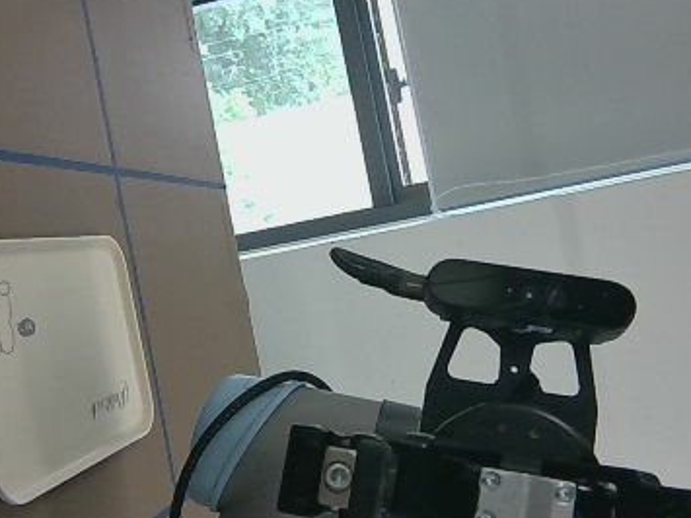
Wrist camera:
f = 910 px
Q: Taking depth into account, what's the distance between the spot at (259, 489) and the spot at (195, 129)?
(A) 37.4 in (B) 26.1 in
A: A
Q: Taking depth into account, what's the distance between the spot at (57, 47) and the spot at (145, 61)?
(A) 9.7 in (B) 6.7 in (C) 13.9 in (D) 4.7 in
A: A
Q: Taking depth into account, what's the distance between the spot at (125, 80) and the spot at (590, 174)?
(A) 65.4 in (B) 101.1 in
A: A
